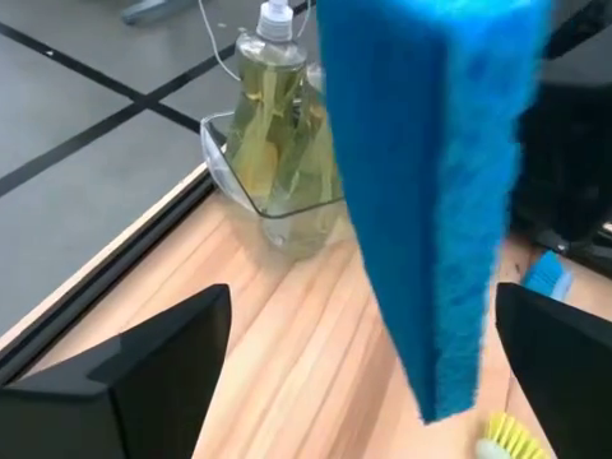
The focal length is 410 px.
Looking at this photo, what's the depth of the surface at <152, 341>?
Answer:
About 7.3 cm
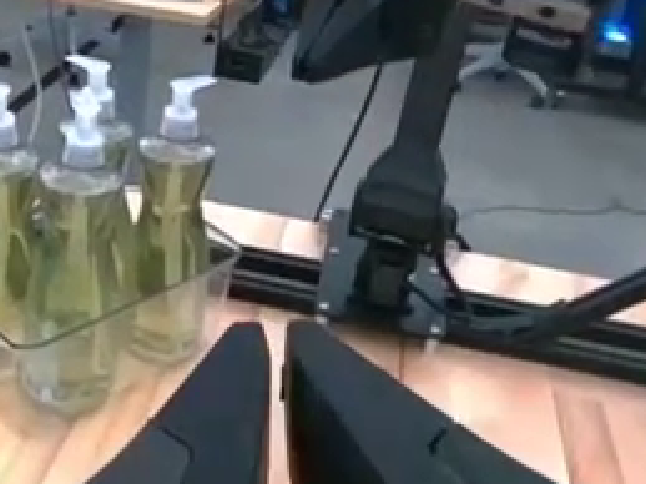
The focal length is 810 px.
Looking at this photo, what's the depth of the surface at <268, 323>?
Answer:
About 78.4 cm
